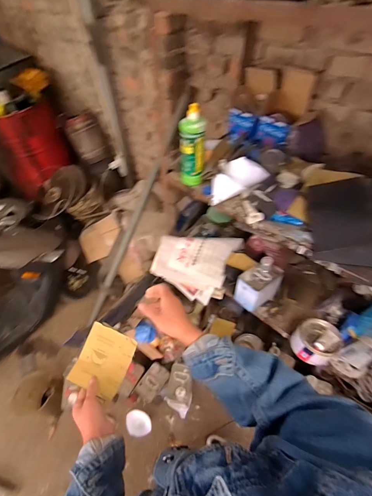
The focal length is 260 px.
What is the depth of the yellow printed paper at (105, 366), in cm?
57.8
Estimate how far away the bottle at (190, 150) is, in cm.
87.5
